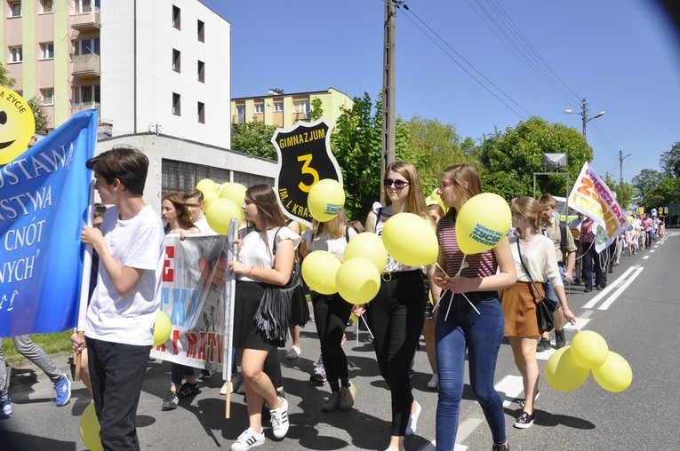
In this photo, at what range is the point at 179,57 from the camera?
117ft

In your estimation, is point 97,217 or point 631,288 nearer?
point 97,217

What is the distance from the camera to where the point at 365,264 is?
12.0ft

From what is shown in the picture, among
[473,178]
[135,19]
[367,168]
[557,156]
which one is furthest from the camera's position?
[135,19]

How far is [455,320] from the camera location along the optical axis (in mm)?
3465

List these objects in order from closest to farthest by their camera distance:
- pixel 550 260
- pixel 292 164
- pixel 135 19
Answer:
pixel 550 260
pixel 292 164
pixel 135 19

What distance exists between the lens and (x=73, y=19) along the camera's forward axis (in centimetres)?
3456

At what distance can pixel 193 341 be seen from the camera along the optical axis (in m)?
4.64

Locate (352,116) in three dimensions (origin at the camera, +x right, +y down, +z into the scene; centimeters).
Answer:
(27, -238, 1292)

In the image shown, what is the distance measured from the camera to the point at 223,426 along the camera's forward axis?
4.52 meters

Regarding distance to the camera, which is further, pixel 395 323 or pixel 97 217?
pixel 97 217

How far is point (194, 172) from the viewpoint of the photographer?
21.8 metres

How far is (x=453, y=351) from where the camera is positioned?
3.39 m

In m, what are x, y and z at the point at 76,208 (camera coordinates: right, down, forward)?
(-1.44, -0.10, 3.24)

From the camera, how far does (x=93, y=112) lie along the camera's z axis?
3443 millimetres

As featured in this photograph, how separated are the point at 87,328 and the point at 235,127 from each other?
49.4 m

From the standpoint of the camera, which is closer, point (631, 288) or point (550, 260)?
point (550, 260)

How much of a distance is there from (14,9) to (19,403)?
38.6m

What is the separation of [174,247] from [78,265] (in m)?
1.82

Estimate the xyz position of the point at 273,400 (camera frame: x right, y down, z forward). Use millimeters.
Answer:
(-464, 1221, 4105)

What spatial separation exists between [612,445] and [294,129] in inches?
186

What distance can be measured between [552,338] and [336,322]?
431 centimetres

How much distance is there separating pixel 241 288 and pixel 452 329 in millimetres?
1552
